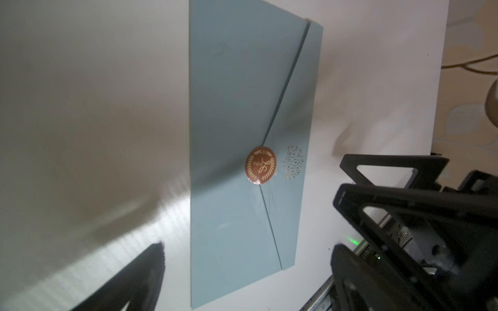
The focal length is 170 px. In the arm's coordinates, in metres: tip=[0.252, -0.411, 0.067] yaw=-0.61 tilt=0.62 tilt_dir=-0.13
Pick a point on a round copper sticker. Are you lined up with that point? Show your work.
Round copper sticker: pixel (260, 162)
Spot straight below the gripper: (215, 214)
Error right in the picture ≈ 0.039 m
Error up in the picture ≈ 0.035 m
Picture right, in the arm's axes = (cos(yaw), sin(yaw)) = (cos(-0.61), sin(-0.61)) = (0.820, -0.573)
Picture up, in the arm's axes = (-sin(yaw), cos(yaw)) = (0.573, 0.820)
Move = error right × picture right + error up × picture up = 0.039 × (0.820, -0.573) + 0.035 × (0.573, 0.820) = (0.052, 0.006) m
Target = tip + move = (0.252, -0.411) + (0.052, 0.006) = (0.304, -0.405) m
Distance to move = √(0.052² + 0.006²) = 0.052 m
Lined up (within 0.02 m)? 0.052 ≥ 0.02, so no
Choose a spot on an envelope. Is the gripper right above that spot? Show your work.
Envelope: pixel (255, 47)
Spot straight below the gripper: (215, 214)
Error right in the picture ≈ 0.031 m
Error up in the picture ≈ 0.114 m
Picture right, in the arm's axes = (cos(yaw), sin(yaw)) = (cos(-0.61), sin(-0.61)) = (0.820, -0.573)
Picture up, in the arm's axes = (-sin(yaw), cos(yaw)) = (0.573, 0.820)
Move = error right × picture right + error up × picture up = 0.031 × (0.820, -0.573) + 0.114 × (0.573, 0.820) = (0.091, 0.076) m
Target = tip + move = (0.252, -0.411) + (0.091, 0.076) = (0.343, -0.335) m
Distance to move = √(0.091² + 0.076²) = 0.119 m
Lined up (within 0.02 m)? 0.119 ≥ 0.02, so no
